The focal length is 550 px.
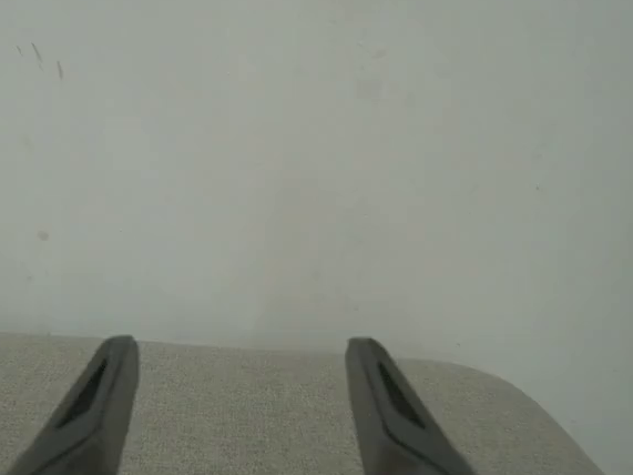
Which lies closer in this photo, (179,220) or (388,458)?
(388,458)

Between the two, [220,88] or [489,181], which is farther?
[489,181]

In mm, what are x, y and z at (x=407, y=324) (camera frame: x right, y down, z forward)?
(95, 93, 593)

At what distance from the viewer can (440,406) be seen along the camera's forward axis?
1.316ft

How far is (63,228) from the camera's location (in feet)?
1.64

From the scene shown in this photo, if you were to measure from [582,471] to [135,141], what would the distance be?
42.3cm

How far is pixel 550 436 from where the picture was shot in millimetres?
391

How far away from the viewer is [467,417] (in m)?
0.39

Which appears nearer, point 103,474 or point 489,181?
point 103,474

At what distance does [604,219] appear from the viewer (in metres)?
0.57

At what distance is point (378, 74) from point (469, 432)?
29.7 cm

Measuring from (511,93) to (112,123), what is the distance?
35.1cm

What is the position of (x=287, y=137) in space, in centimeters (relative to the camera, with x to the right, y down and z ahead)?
(-2.7, -8.9, 49.8)

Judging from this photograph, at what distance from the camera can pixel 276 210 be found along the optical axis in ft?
1.72

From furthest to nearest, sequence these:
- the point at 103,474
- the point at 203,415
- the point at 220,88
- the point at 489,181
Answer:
the point at 489,181, the point at 220,88, the point at 203,415, the point at 103,474

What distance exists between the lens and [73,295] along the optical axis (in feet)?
1.73

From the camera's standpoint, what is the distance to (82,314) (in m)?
0.54

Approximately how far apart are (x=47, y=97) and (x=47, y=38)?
48mm

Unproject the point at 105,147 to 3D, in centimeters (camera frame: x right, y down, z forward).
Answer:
(-18.9, -8.1, 47.8)

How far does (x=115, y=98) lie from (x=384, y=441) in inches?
17.68

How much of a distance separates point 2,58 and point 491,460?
48.1 centimetres

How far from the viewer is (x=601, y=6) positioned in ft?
1.63

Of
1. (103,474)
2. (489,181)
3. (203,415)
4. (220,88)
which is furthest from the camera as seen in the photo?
(489,181)
